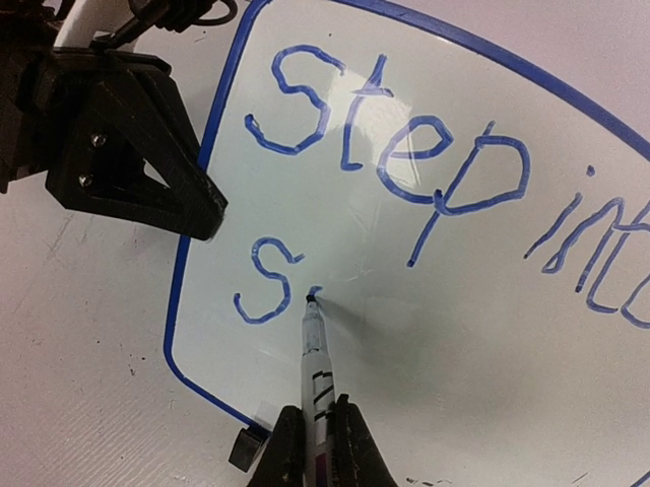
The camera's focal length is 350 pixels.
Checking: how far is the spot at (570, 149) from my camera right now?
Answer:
around 0.089 m
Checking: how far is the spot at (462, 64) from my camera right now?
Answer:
around 0.093 m
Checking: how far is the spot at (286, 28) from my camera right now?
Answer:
around 0.106 m
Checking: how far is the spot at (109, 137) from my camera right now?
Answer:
around 0.123 m
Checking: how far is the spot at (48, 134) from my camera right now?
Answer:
around 0.109 m
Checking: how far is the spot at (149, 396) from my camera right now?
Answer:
around 0.197 m
